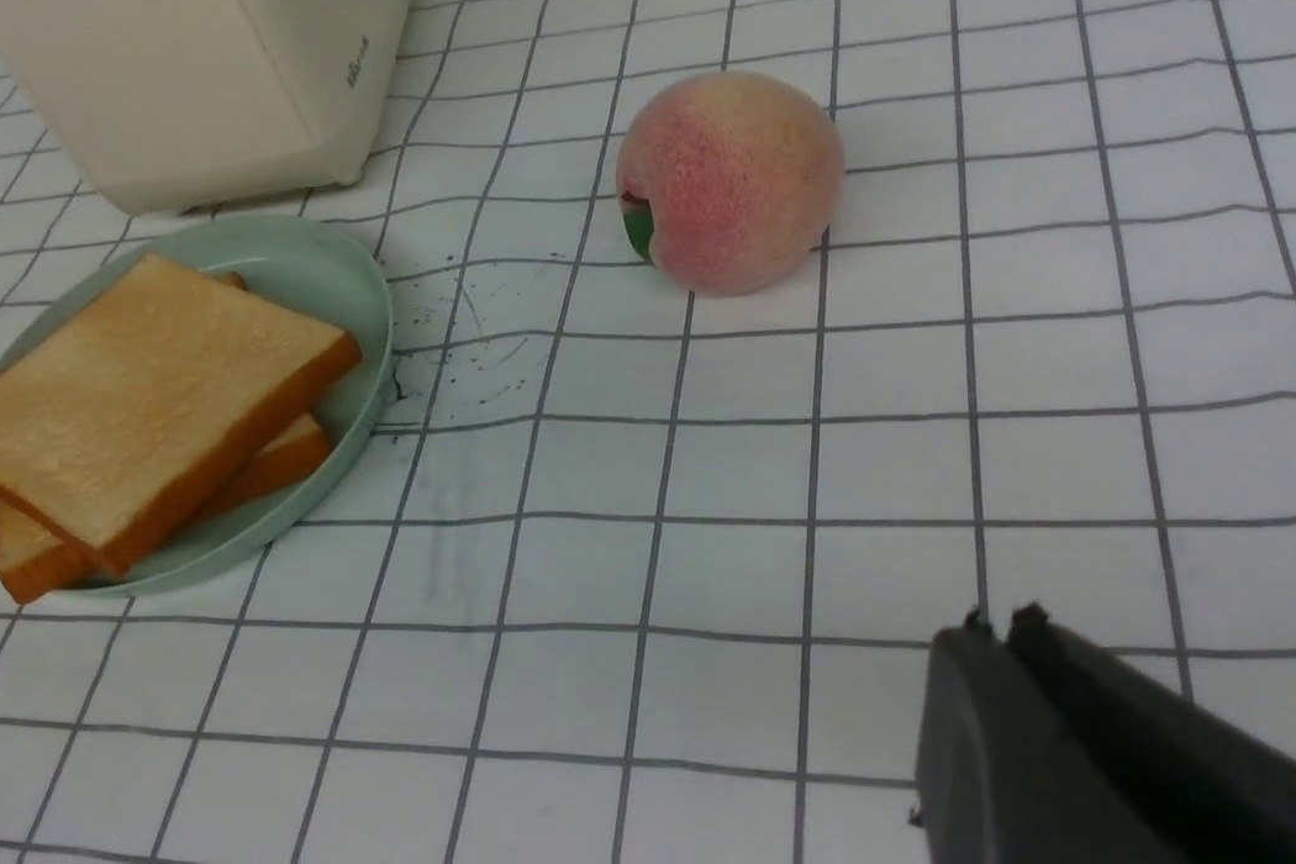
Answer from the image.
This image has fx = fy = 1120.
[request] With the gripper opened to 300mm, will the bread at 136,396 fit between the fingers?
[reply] yes
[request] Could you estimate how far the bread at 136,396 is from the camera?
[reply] approximately 402mm
